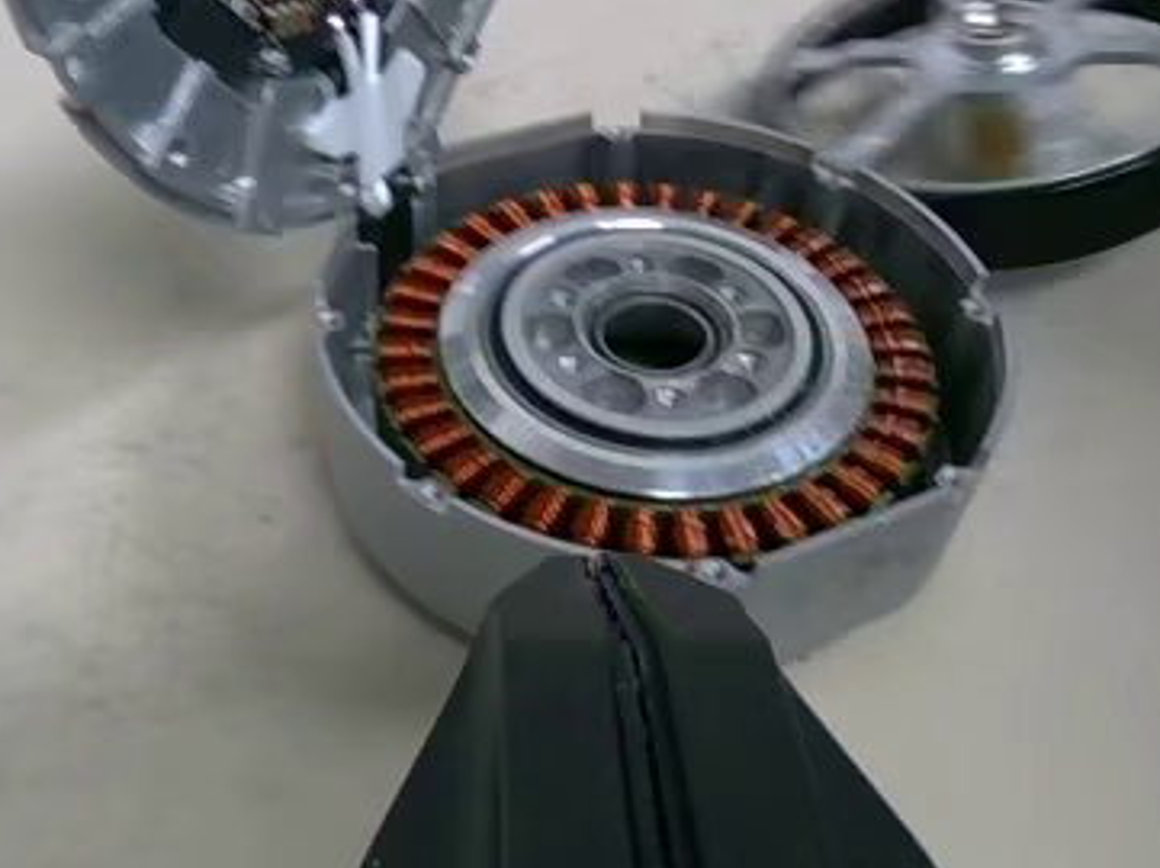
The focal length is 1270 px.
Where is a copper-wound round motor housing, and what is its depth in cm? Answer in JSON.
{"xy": [676, 342], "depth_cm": 17.8}
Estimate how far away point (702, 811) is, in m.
0.07
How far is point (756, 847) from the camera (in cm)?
6.4
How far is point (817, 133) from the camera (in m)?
0.23
